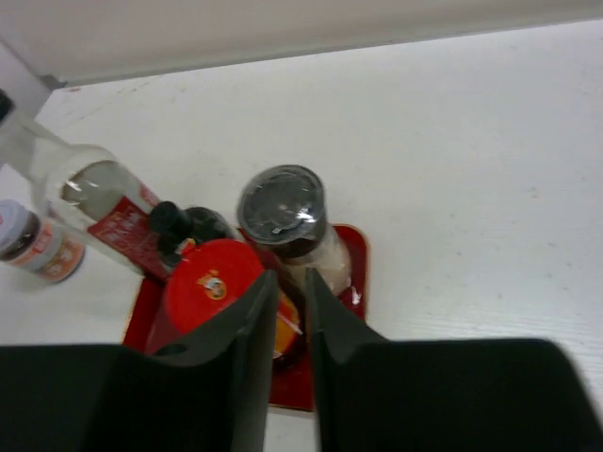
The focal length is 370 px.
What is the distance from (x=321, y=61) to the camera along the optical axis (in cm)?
51.8

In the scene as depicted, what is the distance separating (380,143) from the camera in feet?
1.384

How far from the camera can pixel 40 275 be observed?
0.425 metres

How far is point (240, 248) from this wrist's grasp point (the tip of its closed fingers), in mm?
93

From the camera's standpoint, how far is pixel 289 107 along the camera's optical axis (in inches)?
19.28

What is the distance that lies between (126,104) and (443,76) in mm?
480

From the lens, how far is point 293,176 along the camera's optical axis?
0.256 m

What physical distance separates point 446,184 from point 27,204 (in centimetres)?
57.2

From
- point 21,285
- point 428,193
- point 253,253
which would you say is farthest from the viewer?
point 21,285

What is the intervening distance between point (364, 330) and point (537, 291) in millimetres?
286

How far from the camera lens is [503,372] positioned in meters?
0.032

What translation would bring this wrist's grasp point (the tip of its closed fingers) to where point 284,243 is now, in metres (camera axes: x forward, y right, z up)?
(0.089, -0.007, 0.010)

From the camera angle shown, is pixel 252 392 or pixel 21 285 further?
pixel 21 285

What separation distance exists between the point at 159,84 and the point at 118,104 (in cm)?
7.7

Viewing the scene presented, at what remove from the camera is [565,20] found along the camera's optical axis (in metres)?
0.444

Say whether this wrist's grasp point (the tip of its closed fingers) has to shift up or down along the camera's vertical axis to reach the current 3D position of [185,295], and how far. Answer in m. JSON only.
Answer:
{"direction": "down", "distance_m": 0.021}

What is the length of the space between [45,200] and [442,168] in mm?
350

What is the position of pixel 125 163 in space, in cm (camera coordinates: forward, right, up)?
(52.2, -25.1, 9.4)

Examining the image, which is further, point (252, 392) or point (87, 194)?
point (87, 194)

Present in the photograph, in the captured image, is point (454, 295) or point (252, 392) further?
point (454, 295)

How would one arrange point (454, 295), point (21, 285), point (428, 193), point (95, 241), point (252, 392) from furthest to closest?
1. point (21, 285)
2. point (428, 193)
3. point (454, 295)
4. point (95, 241)
5. point (252, 392)

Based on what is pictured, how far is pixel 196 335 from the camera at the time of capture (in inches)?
3.24

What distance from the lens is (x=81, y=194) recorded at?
0.802 ft

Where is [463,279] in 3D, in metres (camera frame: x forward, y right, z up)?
(0.325, 0.141, -0.044)

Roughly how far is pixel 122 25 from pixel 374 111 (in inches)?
17.50

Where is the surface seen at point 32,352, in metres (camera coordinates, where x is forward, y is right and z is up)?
(0.034, -0.025, -0.011)

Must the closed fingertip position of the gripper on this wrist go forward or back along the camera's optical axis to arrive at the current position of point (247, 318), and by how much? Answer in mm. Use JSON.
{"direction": "back", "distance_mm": 57}
